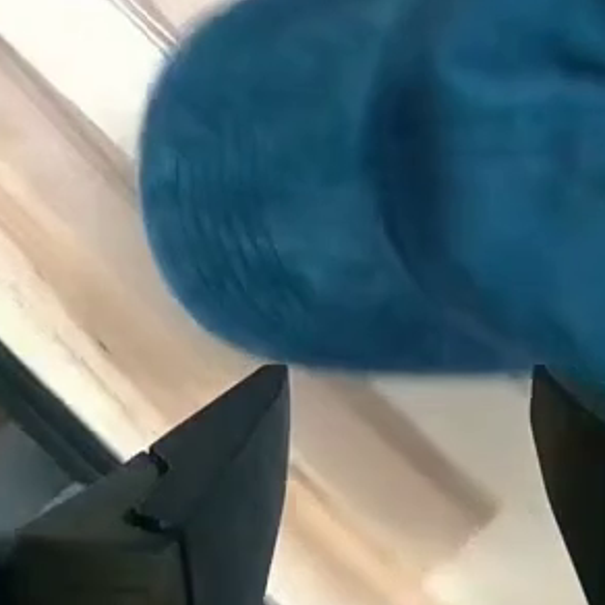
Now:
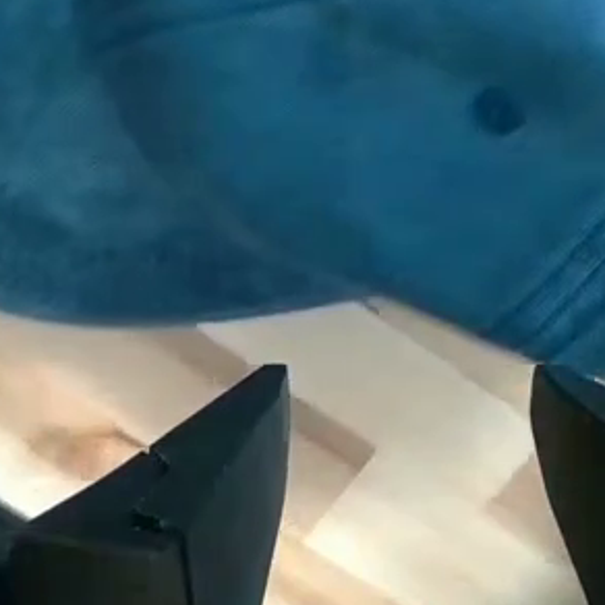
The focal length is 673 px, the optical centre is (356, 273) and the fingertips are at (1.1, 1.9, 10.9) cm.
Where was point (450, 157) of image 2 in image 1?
out of view
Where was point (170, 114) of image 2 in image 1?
[432, 217]
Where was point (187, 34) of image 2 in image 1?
[459, 164]
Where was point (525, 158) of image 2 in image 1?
out of view
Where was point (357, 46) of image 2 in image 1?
[579, 190]
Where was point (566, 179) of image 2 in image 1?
out of view
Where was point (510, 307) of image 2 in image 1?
out of view
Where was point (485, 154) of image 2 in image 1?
out of view
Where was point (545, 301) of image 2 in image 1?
out of view
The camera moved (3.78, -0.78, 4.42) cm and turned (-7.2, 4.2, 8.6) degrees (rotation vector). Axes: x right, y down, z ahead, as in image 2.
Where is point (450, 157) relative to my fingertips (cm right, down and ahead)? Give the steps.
In image 1: out of view, so can't triangulate
Depth by eye ≈ 12.6 cm
Right of the camera = (x − centre x) × depth / focal length = (450 − 356) × 12.6 / 673 = 1.8 cm
Down from the camera = (y − centre y) × depth / focal length = (157 − 273) × 12.6 / 673 = -2.2 cm
From the fingertips = (right, down, depth) − fingertips = (1.8, -2.2, 12.6) − (1.1, 1.9, 10.9) = (0.7, -4.1, 1.7) cm
If I closed now, would that point be between the fingertips? no
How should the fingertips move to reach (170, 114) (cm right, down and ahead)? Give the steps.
In image 1: (432, 217)
Lens distortion: small
With the camera's turn undone = (432, 217) rotated by (7.2, -4.2, -8.6) degrees = (368, 124)
Parallax in x = 368 − 170 = 198 px
Pixels from centre = 368 − 356 = 12 px
Depth = (focal length × move right − pixels from centre × move ahead) / parallax = (673 × 3.78 − 12 × 4.42) / 198 = (2543.94 − 53.04) / 198 = 2490.9 / 198 = 12.6 cm
Right of the camera = (x − centre x) × depth / focal length = (170 − 356) × 12.6 / 673 = -3.5 cm
Down from the camera = (y − centre y) × depth / focal length = (114 − 273) × 12.6 / 673 = -3.0 cm
From the fingertips = (right, down, depth) − fingertips = (-3.5, -3.0, 12.6) − (1.1, 1.9, 10.9) = (-4.6, -4.9, 1.7) cm
If I closed now, would that point be between the fingertips? no
